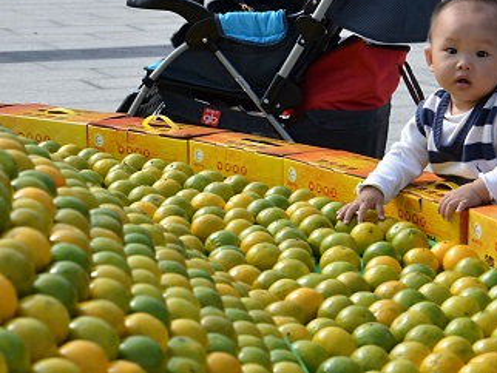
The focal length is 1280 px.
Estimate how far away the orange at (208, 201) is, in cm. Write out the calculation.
Endpoints: (190, 203), (225, 201)
Real size: about 10.9 cm
Size in pixels = sqrt((225 - 190)^2 + (203 - 201)^2) = 35 px
Distance from the camera = focal length * real size / size in pixels = 1280 * 10.9 / 35 = 398.6 cm
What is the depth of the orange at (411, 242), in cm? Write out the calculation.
Endpoints: (392, 246), (425, 234)
Real size: about 10.2 cm
Size in pixels = sqrt((425 - 392)^2 + (246 - 234)^2) = 35 px
Distance from the camera = focal length * real size / size in pixels = 1280 * 10.2 / 35 = 373.0 cm
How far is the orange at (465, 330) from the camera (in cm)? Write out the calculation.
Endpoints: (446, 325), (482, 337)
Real size: about 9.3 cm
Size in pixels = sqrt((482 - 446)^2 + (337 - 325)^2) = 38 px
Distance from the camera = focal length * real size / size in pixels = 1280 * 9.3 / 38 = 313.3 cm
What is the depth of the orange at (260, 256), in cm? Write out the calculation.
Endpoints: (245, 256), (279, 256)
Real size: about 9.6 cm
Size in pixels = 279 - 245 = 34 px
Distance from the camera = focal length * real size / size in pixels = 1280 * 9.6 / 34 = 361.4 cm
